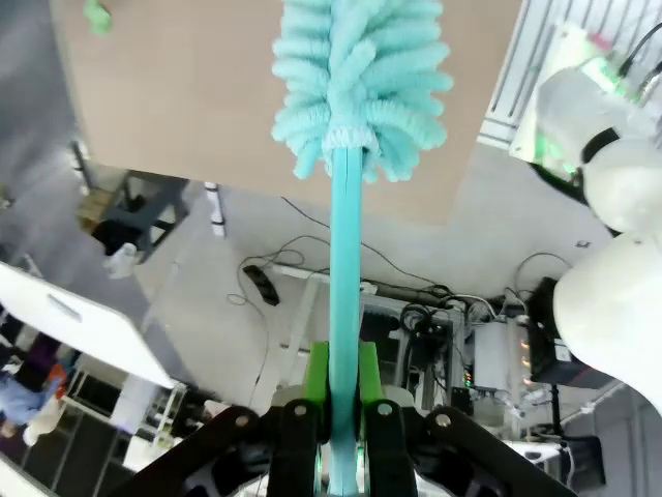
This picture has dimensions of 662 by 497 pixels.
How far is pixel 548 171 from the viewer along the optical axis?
0.538m

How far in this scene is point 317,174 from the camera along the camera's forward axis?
512 mm

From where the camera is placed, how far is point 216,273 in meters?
2.395

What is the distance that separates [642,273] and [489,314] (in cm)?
186.0

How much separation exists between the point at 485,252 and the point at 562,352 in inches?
24.04

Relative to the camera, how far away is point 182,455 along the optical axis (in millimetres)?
83

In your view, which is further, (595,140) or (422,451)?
(595,140)

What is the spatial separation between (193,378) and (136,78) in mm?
4379

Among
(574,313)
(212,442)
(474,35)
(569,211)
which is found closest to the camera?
(212,442)

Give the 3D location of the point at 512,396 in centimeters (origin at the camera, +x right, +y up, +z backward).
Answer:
(91.7, -72.9, -170.7)

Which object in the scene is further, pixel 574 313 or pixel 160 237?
pixel 160 237

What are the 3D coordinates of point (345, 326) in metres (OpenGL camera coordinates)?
(0.003, -0.023, -0.118)

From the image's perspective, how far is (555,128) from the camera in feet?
1.450

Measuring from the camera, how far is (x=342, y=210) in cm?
11.5

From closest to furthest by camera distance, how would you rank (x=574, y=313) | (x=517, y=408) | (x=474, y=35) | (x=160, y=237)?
1. (x=574, y=313)
2. (x=474, y=35)
3. (x=517, y=408)
4. (x=160, y=237)

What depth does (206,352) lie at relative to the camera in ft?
11.349

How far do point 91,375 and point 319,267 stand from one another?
5657 millimetres

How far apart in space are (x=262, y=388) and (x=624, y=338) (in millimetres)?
4022

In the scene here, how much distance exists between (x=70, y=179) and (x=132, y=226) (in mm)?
1039

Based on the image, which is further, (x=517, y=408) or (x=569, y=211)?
(x=517, y=408)

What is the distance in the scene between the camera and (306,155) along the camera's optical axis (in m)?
0.128

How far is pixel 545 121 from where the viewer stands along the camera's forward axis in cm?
47.3

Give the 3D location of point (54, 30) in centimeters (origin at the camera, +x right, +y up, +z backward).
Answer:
(-141.1, 112.6, -124.5)
